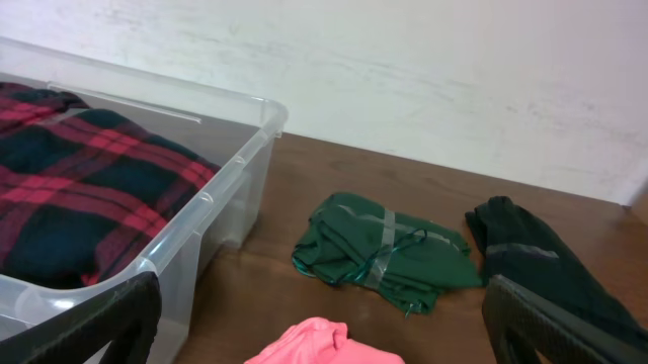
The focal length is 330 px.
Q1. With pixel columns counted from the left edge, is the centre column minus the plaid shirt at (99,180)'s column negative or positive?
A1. positive

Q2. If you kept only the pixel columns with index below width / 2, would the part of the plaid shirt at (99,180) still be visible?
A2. yes

